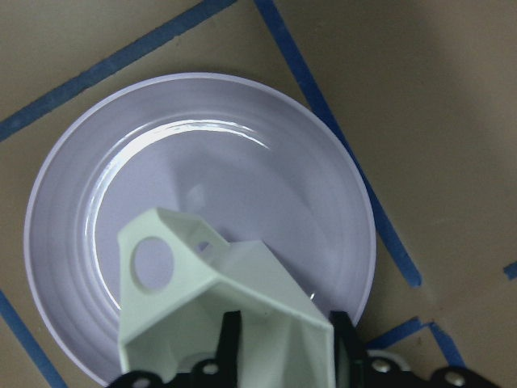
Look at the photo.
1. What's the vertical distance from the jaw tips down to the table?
8.0 cm.
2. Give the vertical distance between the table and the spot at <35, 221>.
1.8 cm.
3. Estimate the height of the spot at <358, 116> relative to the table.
0.0 cm.
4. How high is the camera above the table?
23.1 cm.
